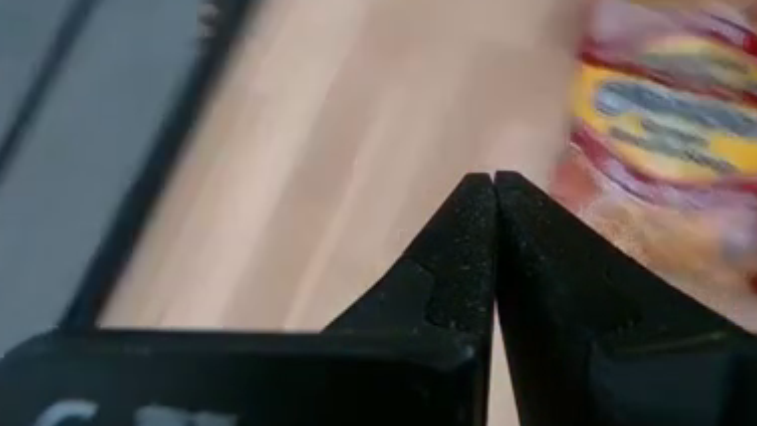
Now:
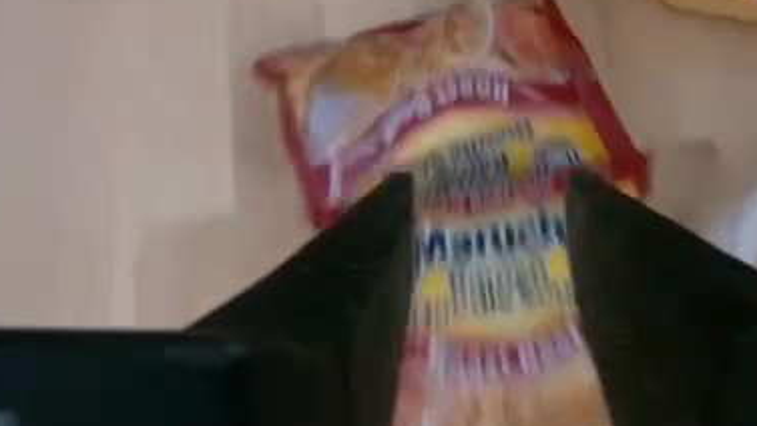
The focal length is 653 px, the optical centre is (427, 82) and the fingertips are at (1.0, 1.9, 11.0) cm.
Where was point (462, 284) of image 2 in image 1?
[651, 129]
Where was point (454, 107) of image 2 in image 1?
[702, 34]
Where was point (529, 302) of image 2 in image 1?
[689, 160]
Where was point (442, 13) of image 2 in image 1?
out of view
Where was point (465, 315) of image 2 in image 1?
[641, 147]
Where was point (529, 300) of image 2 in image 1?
[690, 158]
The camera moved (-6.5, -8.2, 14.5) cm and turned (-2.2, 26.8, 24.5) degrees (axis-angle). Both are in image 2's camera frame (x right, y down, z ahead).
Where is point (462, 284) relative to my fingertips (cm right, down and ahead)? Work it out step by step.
Match in image 1: (651, 129)
Lens distortion: small
Corrected for the turn = (651, 129) rotated by (2.2, -26.8, -24.5) degrees = (340, 74)
Shift in y = 74 − 284 = -210 px
Pixels from centre = 74 − 82 = -8 px
Depth = (focal length × move down − pixels from centre × move ahead) / shift = (653 × (-8.2) − (-8) × 14.5) / (-210) = (-5354.6 − (-116)) / (-210) = -5238.6 / (-210) = 24.9 cm
Right of the camera = (x − centre x) × depth / focal length = (462 − 427) × 24.9 / 653 = 1.3 cm
Down from the camera = (y − centre y) × depth / focal length = (284 − 82) × 24.9 / 653 = 7.7 cm
From the fingertips = (right, down, depth) − fingertips = (1.3, 7.7, 24.9) − (1.0, 1.9, 11.0) = (0.3, 5.8, 13.9) cm
Between the fingers? no
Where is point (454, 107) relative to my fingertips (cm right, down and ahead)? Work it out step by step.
Match in image 1: (702, 34)
Lens distortion: small
Corrected for the turn = (702, 34) rotated by (2.2, -26.8, -24.5) degrees = (345, -27)
Shift in y = -27 − 107 = -134 px
Pixels from centre = -27 − 82 = -109 px
Depth = (focal length × move down − pixels from centre × move ahead) / shift = (653 × (-8.2) − (-109) × 14.5) / (-134) = (-5354.6 − (-1580.5)) / (-134) = -3774.1 / (-134) = 28.2 cm
Right of the camera = (x − centre x) × depth / focal length = (454 − 427) × 28.2 / 653 = 1.2 cm
Down from the camera = (y − centre y) × depth / focal length = (107 − 82) × 28.2 / 653 = 1.1 cm
From the fingertips = (right, down, depth) − fingertips = (1.2, 1.1, 28.2) − (1.0, 1.9, 11.0) = (0.2, -0.8, 17.2) cm
Between the fingers? no
